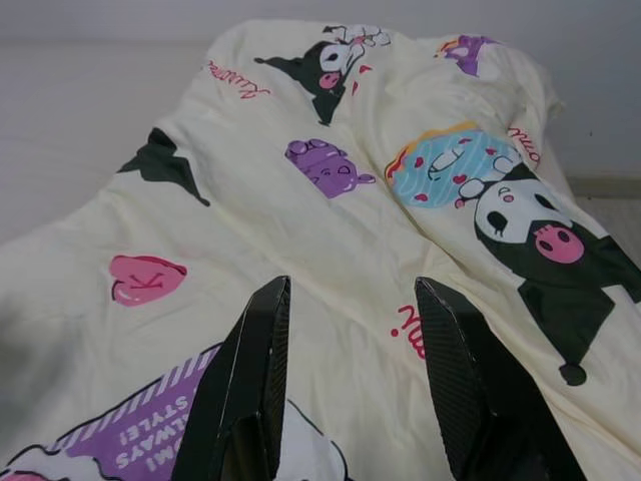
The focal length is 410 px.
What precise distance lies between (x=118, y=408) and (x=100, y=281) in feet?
0.44

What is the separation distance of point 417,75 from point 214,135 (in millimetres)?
328

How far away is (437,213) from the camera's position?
42.9cm

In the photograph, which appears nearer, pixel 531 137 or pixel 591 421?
pixel 591 421

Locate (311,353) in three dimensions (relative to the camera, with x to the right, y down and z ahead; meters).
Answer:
(-0.009, 0.091, 0.337)

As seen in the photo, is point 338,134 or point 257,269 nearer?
point 257,269

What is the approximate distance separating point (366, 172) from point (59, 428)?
382mm

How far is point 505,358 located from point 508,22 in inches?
36.60

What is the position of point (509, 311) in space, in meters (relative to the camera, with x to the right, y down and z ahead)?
(0.154, 0.058, 0.345)

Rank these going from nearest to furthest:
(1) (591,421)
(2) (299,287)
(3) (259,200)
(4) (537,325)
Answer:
(1) (591,421)
(4) (537,325)
(2) (299,287)
(3) (259,200)

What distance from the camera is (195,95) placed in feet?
1.98

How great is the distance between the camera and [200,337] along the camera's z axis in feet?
1.10

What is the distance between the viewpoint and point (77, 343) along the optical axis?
34.0 centimetres

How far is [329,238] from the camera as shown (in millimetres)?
419

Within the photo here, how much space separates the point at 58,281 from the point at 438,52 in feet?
2.04

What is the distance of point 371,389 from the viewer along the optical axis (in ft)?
1.04

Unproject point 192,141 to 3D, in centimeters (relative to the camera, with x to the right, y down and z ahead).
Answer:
(-16.6, -12.7, 52.3)

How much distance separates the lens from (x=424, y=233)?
44.5 centimetres

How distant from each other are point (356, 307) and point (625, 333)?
0.20 m

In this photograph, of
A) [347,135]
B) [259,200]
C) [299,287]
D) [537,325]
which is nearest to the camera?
[537,325]

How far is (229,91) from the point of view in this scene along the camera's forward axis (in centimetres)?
61.7

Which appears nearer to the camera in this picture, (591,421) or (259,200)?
(591,421)

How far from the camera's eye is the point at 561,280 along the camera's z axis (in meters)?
0.33
